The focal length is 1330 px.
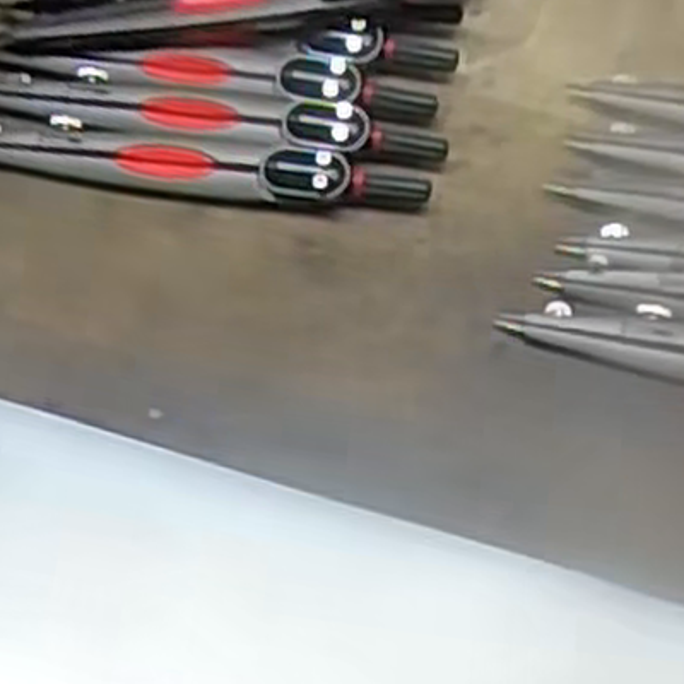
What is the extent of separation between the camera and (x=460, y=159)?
358 millimetres

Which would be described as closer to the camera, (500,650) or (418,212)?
(500,650)

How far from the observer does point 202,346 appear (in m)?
0.332

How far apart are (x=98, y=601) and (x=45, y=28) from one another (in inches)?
6.75

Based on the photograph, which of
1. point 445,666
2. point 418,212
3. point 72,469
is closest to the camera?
point 445,666

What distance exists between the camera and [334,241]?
0.347 metres

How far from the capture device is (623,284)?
32.9 centimetres

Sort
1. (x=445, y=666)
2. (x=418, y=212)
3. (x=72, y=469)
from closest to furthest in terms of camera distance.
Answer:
(x=445, y=666) < (x=72, y=469) < (x=418, y=212)

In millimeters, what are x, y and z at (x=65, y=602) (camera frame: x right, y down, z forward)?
(-61, 58, 292)

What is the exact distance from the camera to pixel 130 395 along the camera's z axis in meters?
0.325

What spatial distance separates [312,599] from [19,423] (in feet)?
0.272

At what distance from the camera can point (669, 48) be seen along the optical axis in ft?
1.233

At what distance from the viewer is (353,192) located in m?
0.345

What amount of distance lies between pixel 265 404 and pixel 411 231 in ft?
0.204

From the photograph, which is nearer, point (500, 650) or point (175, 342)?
point (500, 650)

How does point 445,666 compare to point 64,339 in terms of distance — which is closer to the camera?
point 445,666

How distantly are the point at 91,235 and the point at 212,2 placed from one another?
73mm

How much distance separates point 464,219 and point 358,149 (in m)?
0.033

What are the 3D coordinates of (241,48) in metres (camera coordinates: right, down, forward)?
(-0.028, -0.081, 0.372)

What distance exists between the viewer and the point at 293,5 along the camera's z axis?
36.3 cm

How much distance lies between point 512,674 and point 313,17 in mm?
186

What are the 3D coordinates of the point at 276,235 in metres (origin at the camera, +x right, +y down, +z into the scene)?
(-0.017, -0.028, 0.349)

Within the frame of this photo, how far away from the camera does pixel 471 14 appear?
1.269 feet
